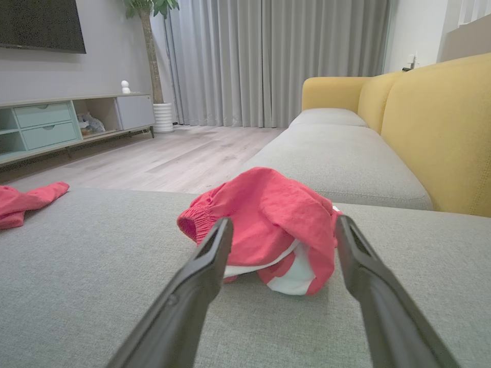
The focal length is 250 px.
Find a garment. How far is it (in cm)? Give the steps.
Pixel: (264, 215)
Endpoints: (250, 272), (271, 169)
Size in the image = √((271 − 250)² + (272 − 169)²) = 105 px
True size ≈ 10.0 cm
Depth = focal length × true size ÷ size in the image = 250 × 10.0 ÷ 105 = 23.8 cm
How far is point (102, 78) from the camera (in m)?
2.542
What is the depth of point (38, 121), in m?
1.710
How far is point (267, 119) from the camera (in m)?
3.669
